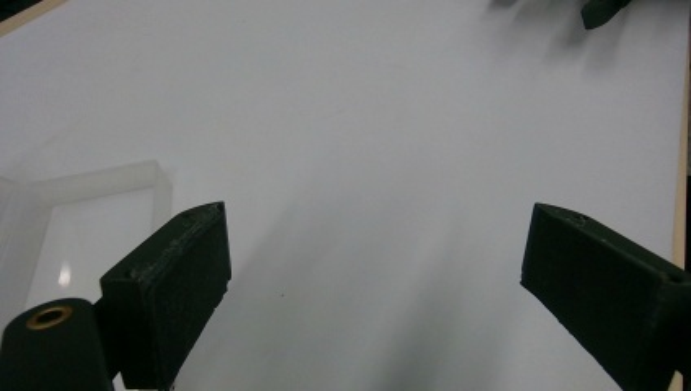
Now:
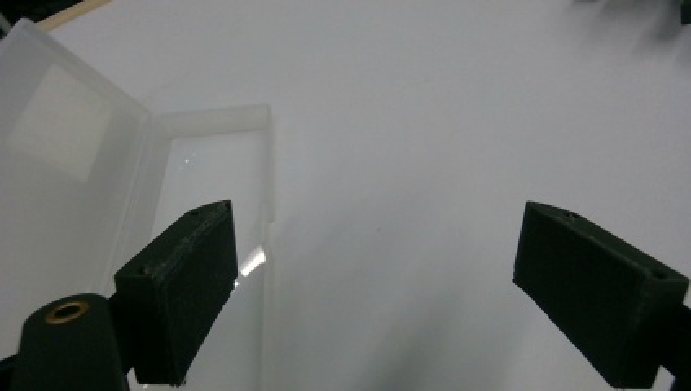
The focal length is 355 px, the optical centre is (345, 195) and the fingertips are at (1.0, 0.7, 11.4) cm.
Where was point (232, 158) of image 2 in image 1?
[121, 221]
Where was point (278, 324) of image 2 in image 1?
out of view
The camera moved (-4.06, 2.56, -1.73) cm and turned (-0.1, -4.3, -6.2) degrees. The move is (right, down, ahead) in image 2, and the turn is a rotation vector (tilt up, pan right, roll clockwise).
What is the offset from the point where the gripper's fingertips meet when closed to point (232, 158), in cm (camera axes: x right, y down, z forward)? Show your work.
Match in image 1: (121, 221)
Lens distortion: small
Corrected for the turn = (121, 221) rotated by (0.1, 4.3, 6.2) degrees = (155, 197)
Shift in x = 155 - 232 = -77 px
Pixels from centre = 155 - 345 = -190 px
Depth = (focal length × move right - pixels from centre × move ahead) / shift = (355 × (-4.06) - (-190) × (-1.73)) / (-77) = (-1441.3 - 328.7) / (-77) = -1770 / (-77) = 23.0 cm
Right of the camera = (x - centre x) × depth / focal length = (232 - 345) × 23.0 / 355 = -7.3 cm
Down from the camera = (y - centre y) × depth / focal length = (158 - 195) × 23.0 / 355 = -2.4 cm
From the fingertips = (right, down, depth) - fingertips = (-7.3, -2.4, 23.0) - (1.0, 0.7, 11.4) = (-8.3, -3.1, 11.6) cm
Is that point where the fingertips would close? no
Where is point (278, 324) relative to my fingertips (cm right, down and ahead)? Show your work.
Match in image 1: out of view, so can't triangulate
Depth ≈ 16.8 cm
Right of the camera = (x - centre x) × depth / focal length = (278 - 345) × 16.8 / 355 = -3.2 cm
Down from the camera = (y - centre y) × depth / focal length = (324 - 195) × 16.8 / 355 = 6.1 cm
From the fingertips = (right, down, depth) - fingertips = (-3.2, 6.1, 16.8) - (1.0, 0.7, 11.4) = (-4.2, 5.4, 5.4) cm
Is that point where the fingertips would close? no
